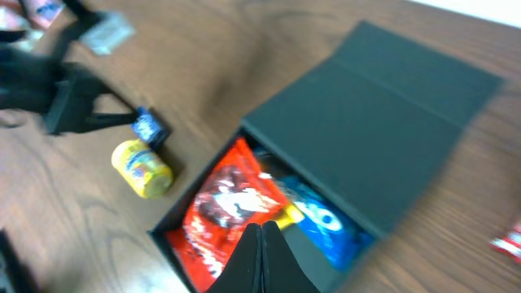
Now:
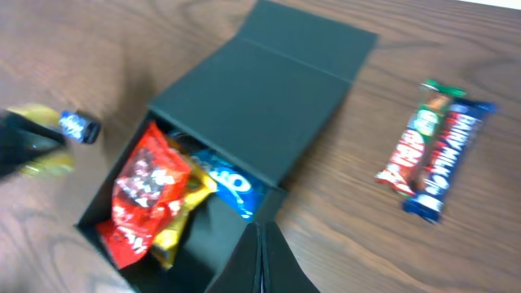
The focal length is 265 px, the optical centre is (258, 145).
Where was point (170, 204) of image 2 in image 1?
hidden
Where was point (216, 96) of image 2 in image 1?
[314, 122]
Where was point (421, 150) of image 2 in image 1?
out of view
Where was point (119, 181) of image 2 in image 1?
[200, 196]
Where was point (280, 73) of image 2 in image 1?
[382, 106]
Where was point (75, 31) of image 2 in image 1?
[157, 27]
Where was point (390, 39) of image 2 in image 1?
[517, 85]
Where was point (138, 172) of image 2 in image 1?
[223, 190]
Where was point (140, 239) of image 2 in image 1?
[219, 263]
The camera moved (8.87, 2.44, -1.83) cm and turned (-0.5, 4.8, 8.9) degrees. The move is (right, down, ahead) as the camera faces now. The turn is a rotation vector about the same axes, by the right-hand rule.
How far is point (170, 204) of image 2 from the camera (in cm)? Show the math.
Same point in image 1: hidden, so can't triangulate
Estimated depth ≈ 32.7 cm
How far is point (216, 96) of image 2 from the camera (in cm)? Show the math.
Same point in image 1: (314, 122)
Lens distortion: small
Without the rotation = (314, 122) rotated by (0.5, -4.8, -8.9) degrees = (287, 113)
Disparity in x = 287 − 216 = 71 px
Pixels from centre = 287 − 258 = 29 px
Depth = (focal length × move right − pixels from centre × move ahead) / disparity = (265 × 8.87 − 29 × (-1.83)) / 71 = (2350.55 − (-53.07)) / 71 = 2403.62 / 71 = 33.9 cm
